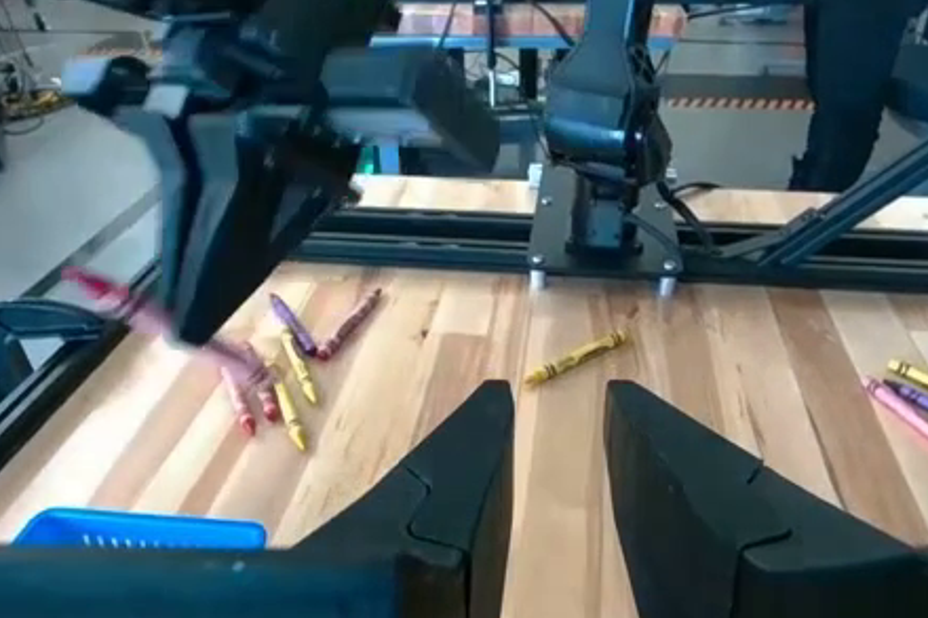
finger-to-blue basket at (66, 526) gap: 12 inches
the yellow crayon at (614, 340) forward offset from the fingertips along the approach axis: 14 inches
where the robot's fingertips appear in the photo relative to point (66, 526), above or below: above
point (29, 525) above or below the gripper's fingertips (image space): below
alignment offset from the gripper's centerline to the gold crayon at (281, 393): left 6 inches and down 6 inches
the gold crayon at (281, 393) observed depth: 18 inches
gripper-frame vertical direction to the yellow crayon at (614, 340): down
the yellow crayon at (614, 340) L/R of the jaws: right
